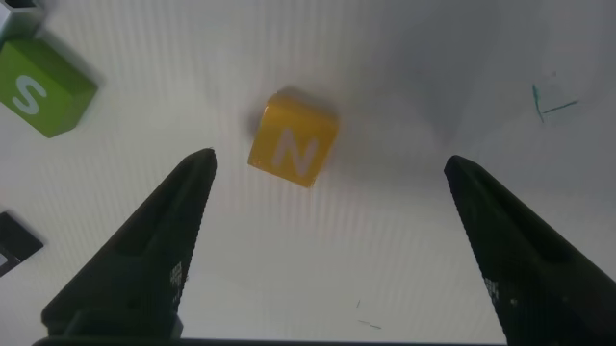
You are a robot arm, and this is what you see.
The span of the block near <298, 129> from edge to edge is 29 millimeters.
The block near <298, 129> appears at a camera distance of 120 millimeters.
